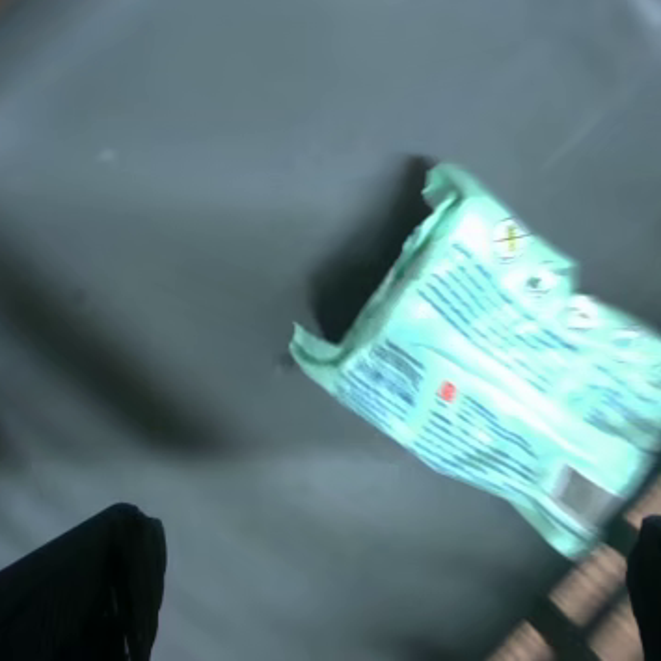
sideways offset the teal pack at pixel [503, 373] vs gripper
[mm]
Probably 33mm right.

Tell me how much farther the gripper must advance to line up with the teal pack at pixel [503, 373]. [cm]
Around 8.0cm forward.

